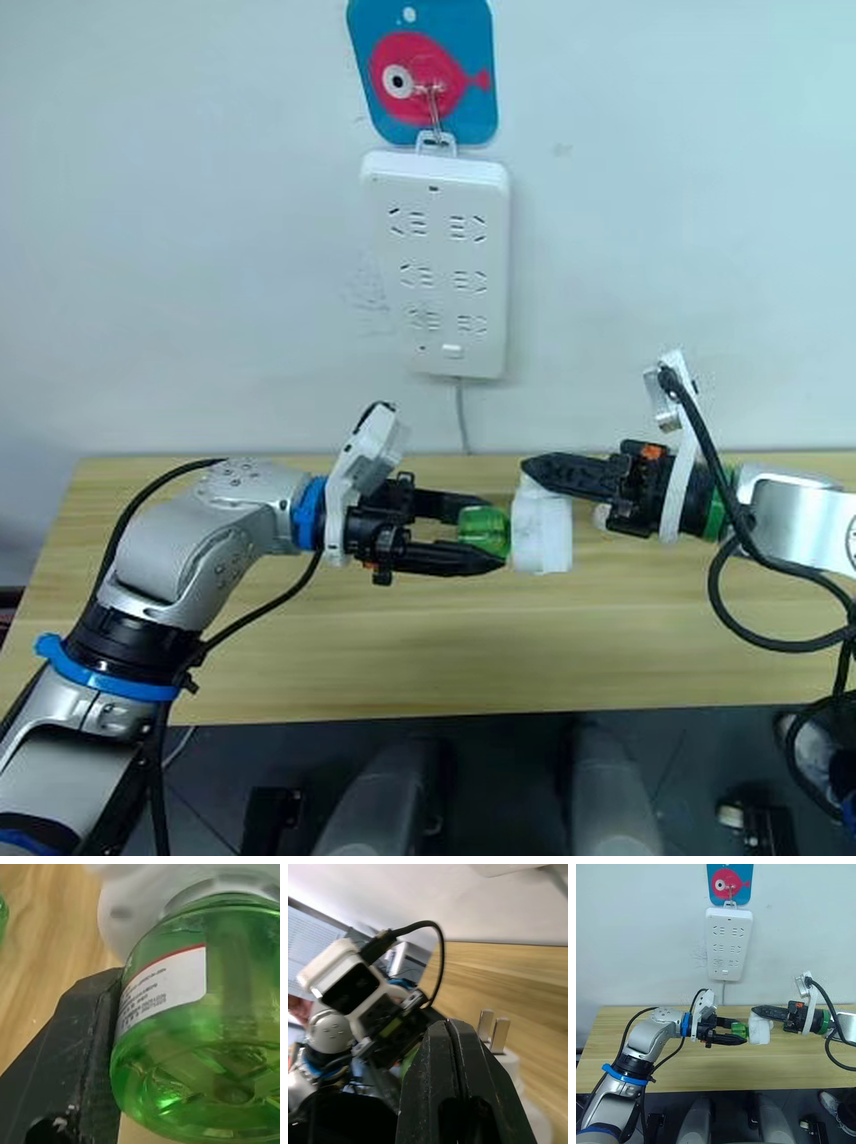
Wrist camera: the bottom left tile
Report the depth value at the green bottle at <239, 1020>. 64 mm.
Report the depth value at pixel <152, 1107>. 81 mm.
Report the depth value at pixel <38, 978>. 328 mm.
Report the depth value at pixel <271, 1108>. 80 mm.
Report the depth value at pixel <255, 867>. 86 mm.
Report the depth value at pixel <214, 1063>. 71 mm.
